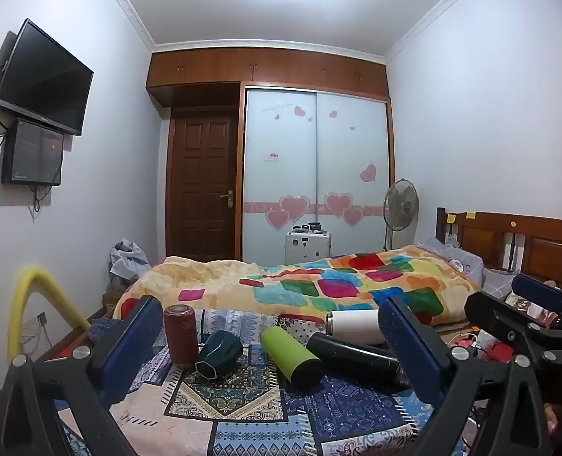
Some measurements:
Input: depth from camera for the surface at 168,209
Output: roughly 287.7 cm
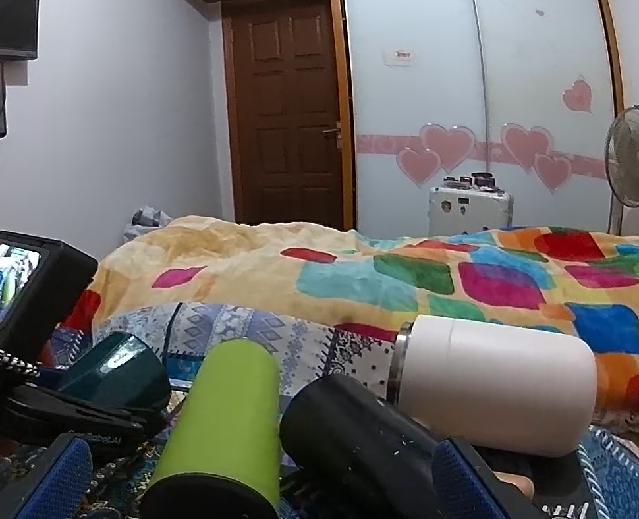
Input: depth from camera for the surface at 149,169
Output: roughly 203.5 cm
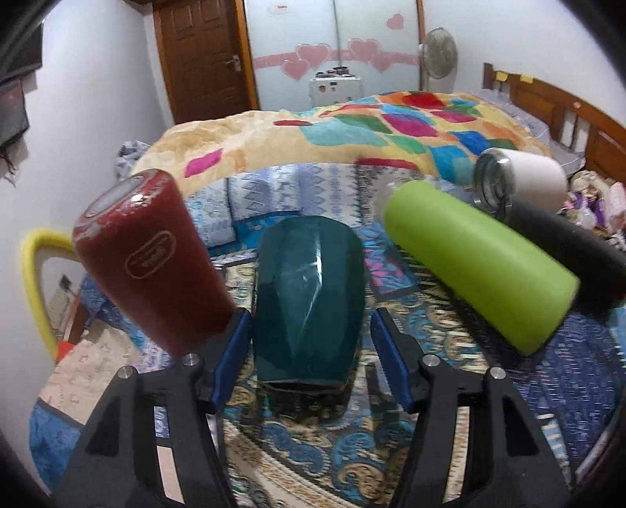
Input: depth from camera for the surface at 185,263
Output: roughly 9.2 cm
